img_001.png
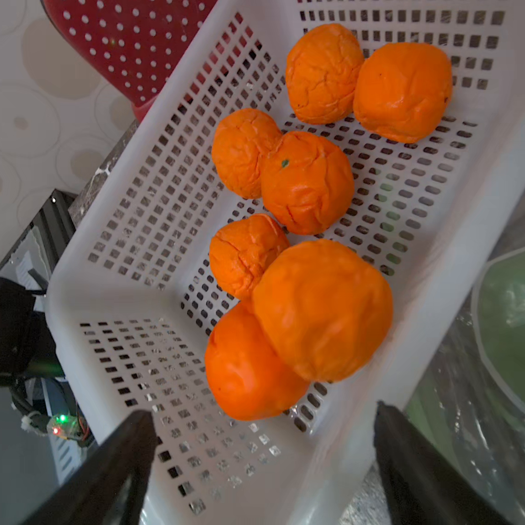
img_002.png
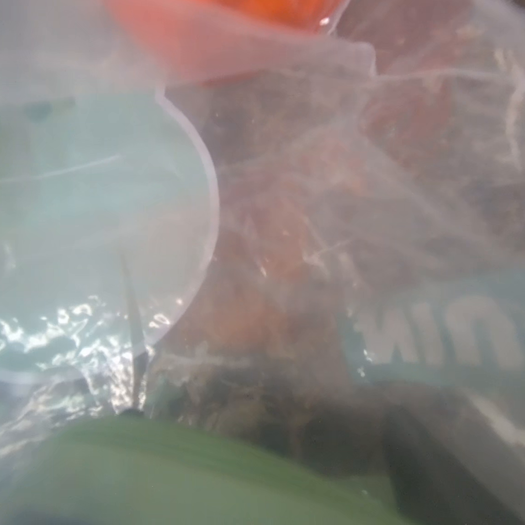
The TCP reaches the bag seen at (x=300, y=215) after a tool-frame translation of 0.6 inches to the right, 1.5 inches up and 2.9 inches forward.
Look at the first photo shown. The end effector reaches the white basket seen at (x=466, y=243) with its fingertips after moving 3.1 inches to the right, 1.4 inches up and 1.8 inches forward.
